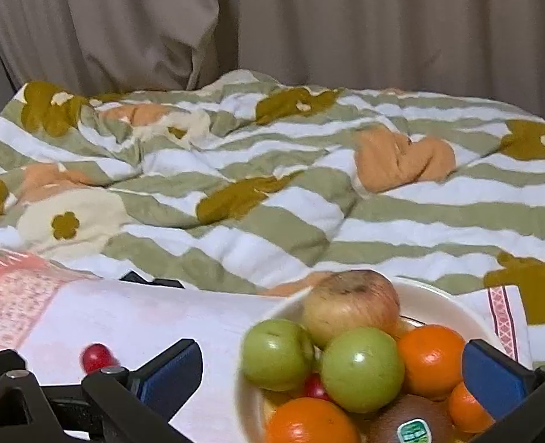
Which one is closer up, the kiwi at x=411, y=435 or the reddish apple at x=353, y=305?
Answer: The kiwi is closer.
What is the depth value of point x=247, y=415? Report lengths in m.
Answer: Roughly 0.286 m from the viewpoint.
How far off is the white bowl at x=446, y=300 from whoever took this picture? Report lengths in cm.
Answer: Maybe 32.5 cm.
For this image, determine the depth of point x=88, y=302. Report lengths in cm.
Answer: Depth: 43.4 cm.
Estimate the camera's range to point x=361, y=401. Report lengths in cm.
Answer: I'd estimate 24.8 cm.
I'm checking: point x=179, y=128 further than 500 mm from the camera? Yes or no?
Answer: Yes.
